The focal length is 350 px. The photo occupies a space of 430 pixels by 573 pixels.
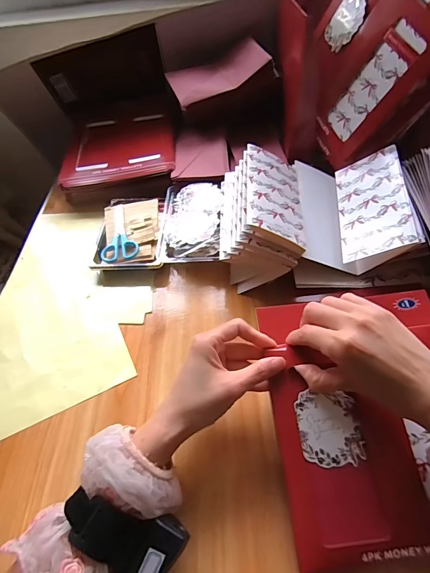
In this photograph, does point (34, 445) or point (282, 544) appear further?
point (34, 445)

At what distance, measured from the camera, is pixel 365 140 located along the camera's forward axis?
20.20 inches

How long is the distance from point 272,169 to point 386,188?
15.4cm

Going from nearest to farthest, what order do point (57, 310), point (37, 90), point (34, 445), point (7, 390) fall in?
point (34, 445) → point (7, 390) → point (57, 310) → point (37, 90)

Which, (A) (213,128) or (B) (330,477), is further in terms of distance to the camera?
(A) (213,128)

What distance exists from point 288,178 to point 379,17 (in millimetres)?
229

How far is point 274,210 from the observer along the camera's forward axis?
440 mm

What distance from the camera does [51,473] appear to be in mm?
362

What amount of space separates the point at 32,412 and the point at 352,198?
19.52 inches

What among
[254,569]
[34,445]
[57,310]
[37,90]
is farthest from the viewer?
[37,90]

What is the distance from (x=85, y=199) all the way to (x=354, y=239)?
45.2 cm

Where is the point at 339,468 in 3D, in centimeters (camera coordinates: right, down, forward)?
(11.1, 16.3, 31.0)

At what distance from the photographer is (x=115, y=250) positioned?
1.718 feet

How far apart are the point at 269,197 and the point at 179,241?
0.484 ft

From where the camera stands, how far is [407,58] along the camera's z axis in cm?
42.9

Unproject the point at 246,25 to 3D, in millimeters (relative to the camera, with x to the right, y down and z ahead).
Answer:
(61, -501, 667)

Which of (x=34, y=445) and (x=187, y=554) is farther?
(x=34, y=445)

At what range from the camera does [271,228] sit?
415 millimetres

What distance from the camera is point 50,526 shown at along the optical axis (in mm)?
273

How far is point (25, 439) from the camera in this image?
15.29 inches

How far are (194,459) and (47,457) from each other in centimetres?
15.9

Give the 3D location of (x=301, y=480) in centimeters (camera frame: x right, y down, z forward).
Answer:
(7.6, 17.1, 30.6)

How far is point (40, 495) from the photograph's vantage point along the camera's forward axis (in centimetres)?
34.8
